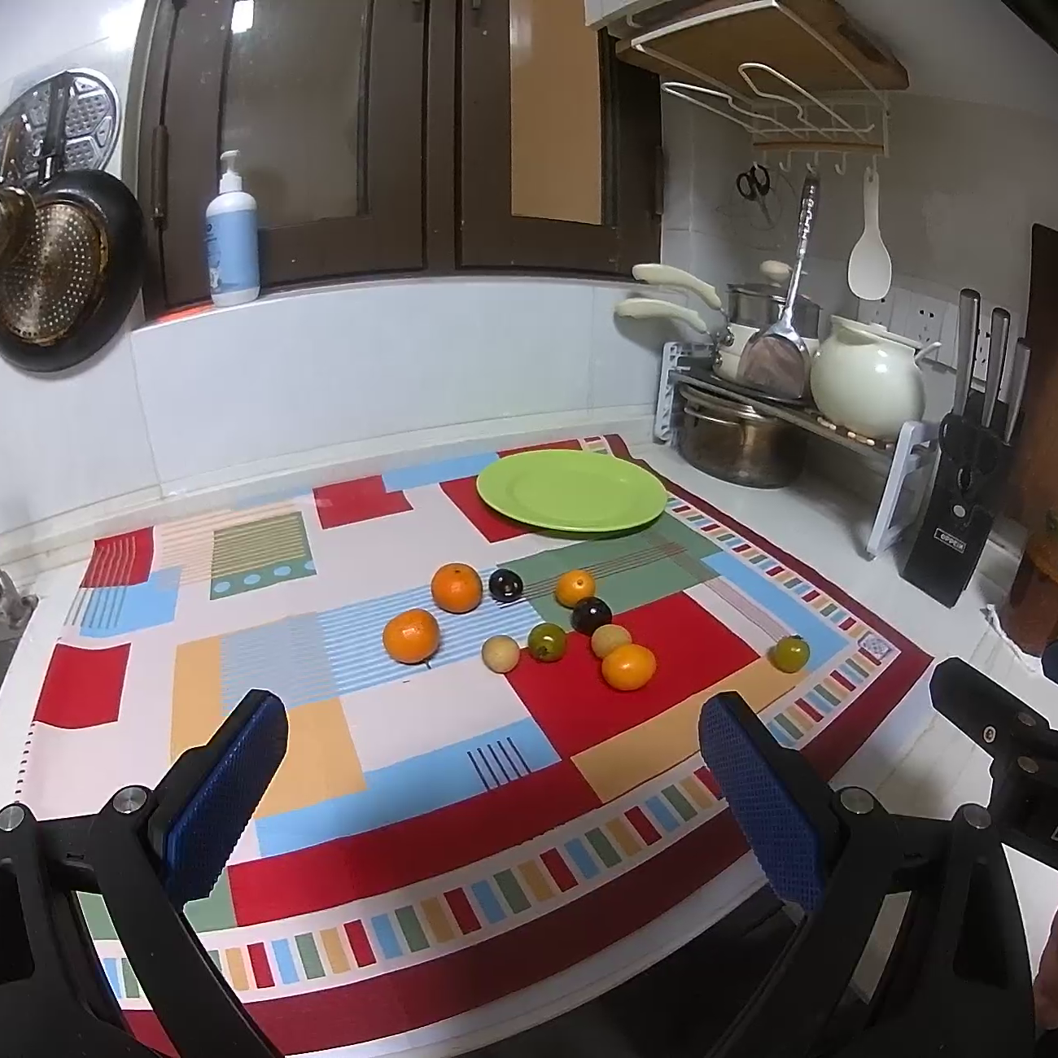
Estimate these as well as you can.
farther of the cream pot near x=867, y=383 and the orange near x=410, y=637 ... cream pot
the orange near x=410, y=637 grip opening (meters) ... 0.040
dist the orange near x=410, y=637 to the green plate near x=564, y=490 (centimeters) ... 32.1
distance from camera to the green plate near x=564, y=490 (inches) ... 23.2
